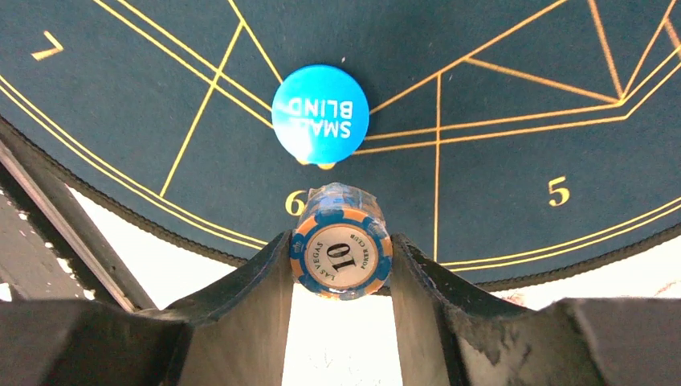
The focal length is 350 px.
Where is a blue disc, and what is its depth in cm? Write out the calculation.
Location: (320, 104)
Edge pixels: (320, 65), (320, 163)
Size in pixels = 163 − 65 = 98 px
True size ≈ 4.9 cm
Depth = focal length × true size ÷ size in pixels = 350 × 4.9 ÷ 98 = 17.5 cm
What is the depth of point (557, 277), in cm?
21.3
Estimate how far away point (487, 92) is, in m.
0.18
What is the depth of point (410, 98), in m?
0.18
